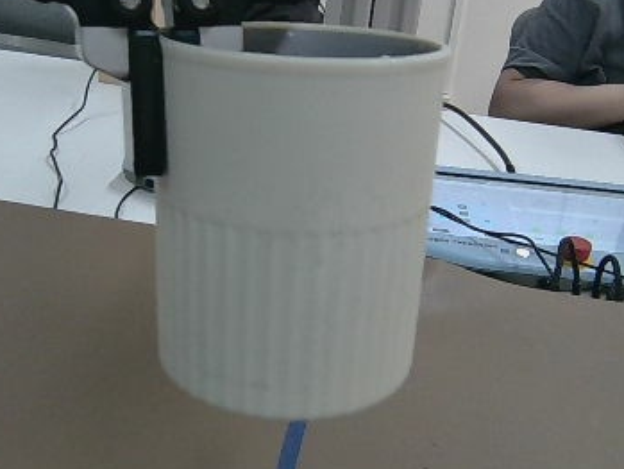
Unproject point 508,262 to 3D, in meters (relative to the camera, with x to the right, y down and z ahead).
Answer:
(0.194, 0.027, 0.824)

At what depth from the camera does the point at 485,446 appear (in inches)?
18.75

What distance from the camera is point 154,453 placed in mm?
446

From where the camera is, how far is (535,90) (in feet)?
4.429

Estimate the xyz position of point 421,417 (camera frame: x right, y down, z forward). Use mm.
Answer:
(64, 108, 492)

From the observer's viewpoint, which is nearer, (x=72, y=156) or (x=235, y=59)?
(x=235, y=59)

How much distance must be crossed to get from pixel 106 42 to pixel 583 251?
2.261 ft

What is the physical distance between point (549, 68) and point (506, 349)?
90.2 cm

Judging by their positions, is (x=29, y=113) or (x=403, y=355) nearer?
(x=403, y=355)

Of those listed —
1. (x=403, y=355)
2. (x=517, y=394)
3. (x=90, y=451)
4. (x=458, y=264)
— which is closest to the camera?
(x=403, y=355)

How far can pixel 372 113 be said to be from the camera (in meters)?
0.211

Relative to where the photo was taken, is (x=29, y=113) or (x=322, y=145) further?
(x=29, y=113)

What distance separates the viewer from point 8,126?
3.548 feet

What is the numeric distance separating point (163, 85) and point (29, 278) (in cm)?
40.8

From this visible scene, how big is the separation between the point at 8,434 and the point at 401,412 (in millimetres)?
222

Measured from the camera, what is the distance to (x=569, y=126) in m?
1.326

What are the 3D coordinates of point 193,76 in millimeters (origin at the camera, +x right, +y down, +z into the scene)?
(-30, -40, 206)

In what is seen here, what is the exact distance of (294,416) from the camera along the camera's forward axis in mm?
242

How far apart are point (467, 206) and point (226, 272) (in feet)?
2.399

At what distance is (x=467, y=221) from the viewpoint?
2.949 ft

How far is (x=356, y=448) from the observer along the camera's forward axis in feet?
1.523

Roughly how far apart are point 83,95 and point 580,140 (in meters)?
0.737

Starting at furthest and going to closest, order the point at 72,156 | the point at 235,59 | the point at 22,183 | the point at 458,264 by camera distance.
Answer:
1. the point at 72,156
2. the point at 22,183
3. the point at 458,264
4. the point at 235,59
